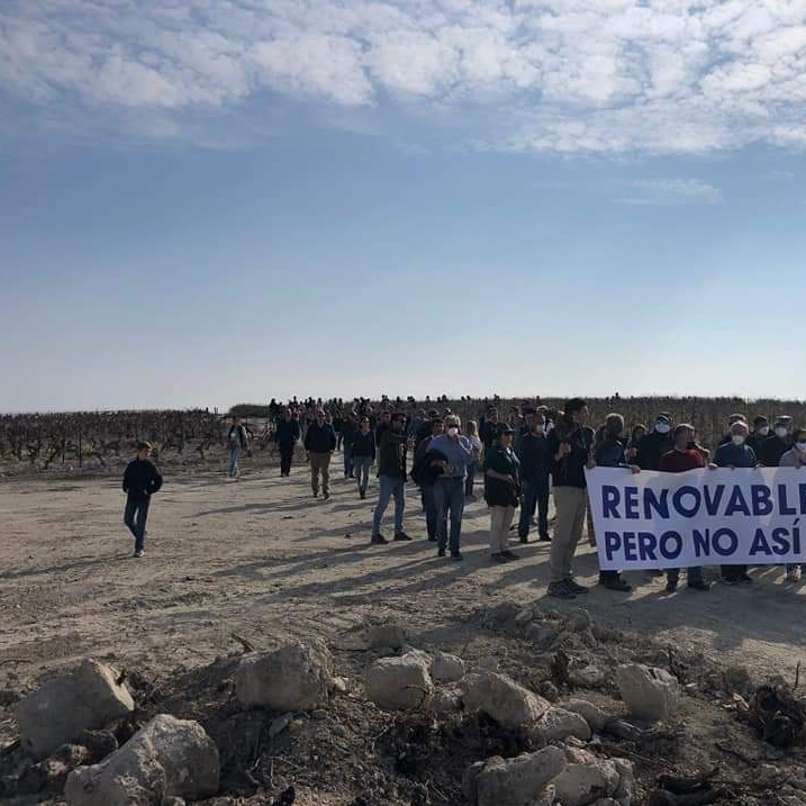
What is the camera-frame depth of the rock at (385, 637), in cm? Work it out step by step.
Edge pixels: (367, 638), (407, 638)
Actual span parallel to the image plane ≈ 33.0 cm
Span in the image = 407 − 367 = 40 px
Focal length ≈ 820 px
Depth = focal length × actual span / span in the image = 820 × 33.0 / 40 = 676.5 cm
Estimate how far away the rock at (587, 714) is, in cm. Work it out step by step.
Edge pixels: (564, 702), (601, 732)
Actual span parallel to the image plane ≈ 30.4 cm
Span in the image = √((601 − 564)² + (732 − 702)²) = 48 px
Depth = focal length × actual span / span in the image = 820 × 30.4 / 48 = 519.3 cm
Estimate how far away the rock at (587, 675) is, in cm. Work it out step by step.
Edge pixels: (569, 676), (605, 676)
Actual span parallel to the image plane ≈ 27.1 cm
Span in the image = 605 − 569 = 36 px
Depth = focal length × actual span / span in the image = 820 × 27.1 / 36 = 617.3 cm
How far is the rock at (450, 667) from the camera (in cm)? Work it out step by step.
Edge pixels: (430, 668), (465, 668)
Actual span parallel to the image plane ≈ 25.6 cm
Span in the image = 465 − 430 = 35 px
Depth = focal length × actual span / span in the image = 820 × 25.6 / 35 = 599.8 cm
